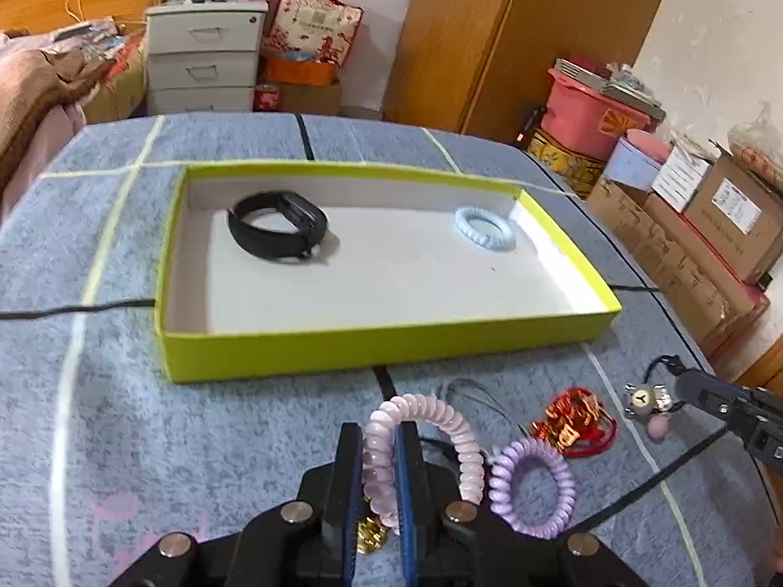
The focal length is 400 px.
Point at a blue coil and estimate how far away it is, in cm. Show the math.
Location: (485, 227)
Opposite edges: (454, 215), (516, 243)
Size in pixels = √((516 − 454)² + (243 − 215)²) = 68 px
Physical size ≈ 5.4 cm
Distance = focal length × physical size / size in pixels = 400 × 5.4 / 68 = 31.8 cm
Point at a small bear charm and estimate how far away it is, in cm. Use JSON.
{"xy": [644, 397], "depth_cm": 21.0}
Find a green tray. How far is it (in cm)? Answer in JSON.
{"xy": [382, 349], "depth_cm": 18.4}
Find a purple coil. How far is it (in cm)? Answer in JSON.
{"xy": [534, 484], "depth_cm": 17.4}
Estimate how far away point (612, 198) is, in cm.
69.6
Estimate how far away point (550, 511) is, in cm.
16.5
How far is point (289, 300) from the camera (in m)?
0.212
